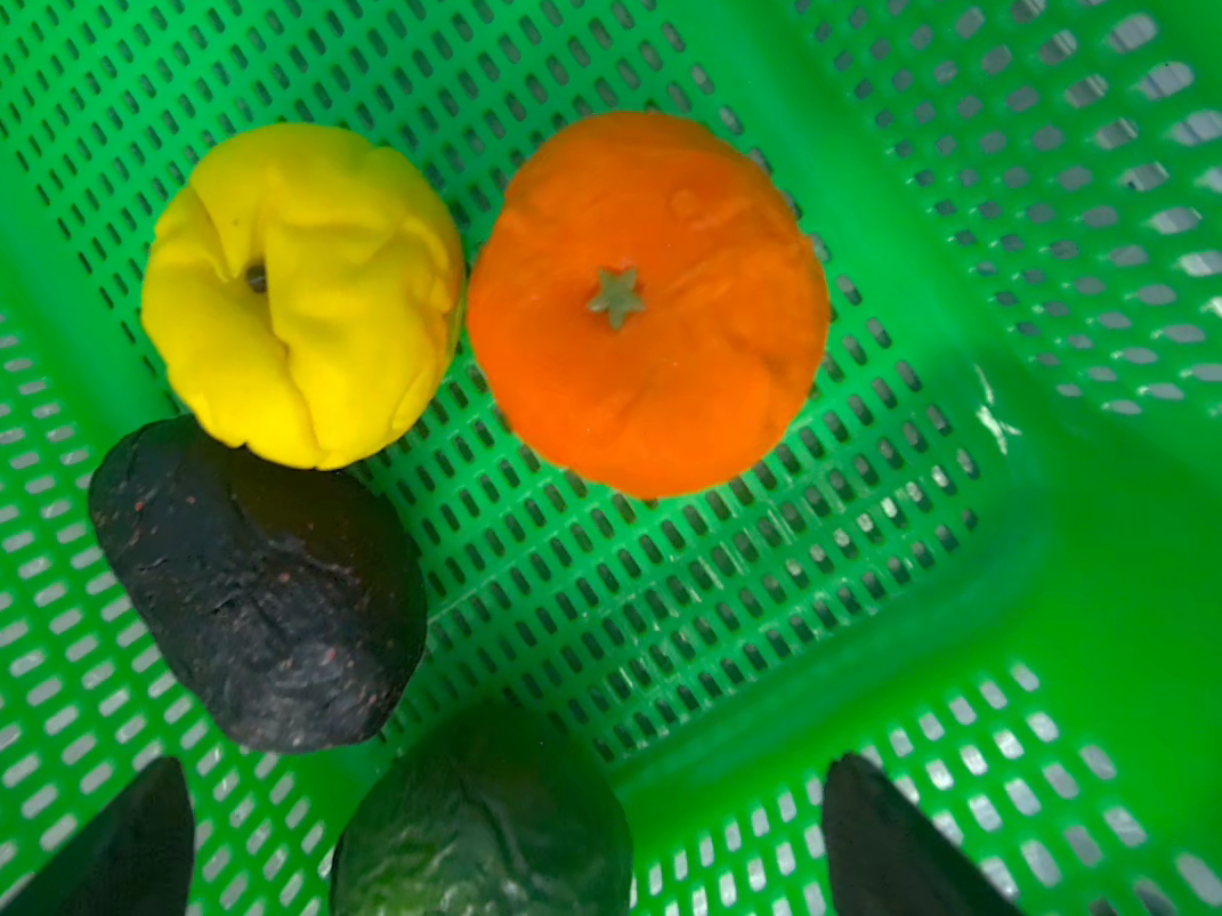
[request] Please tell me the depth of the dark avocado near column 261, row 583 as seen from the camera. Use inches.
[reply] 6.3
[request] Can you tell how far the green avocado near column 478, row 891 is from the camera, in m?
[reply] 0.152
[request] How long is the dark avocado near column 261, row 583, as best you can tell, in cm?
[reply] 8.1
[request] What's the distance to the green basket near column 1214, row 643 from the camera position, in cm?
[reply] 13.4
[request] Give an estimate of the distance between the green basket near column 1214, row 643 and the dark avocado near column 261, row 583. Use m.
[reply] 0.176
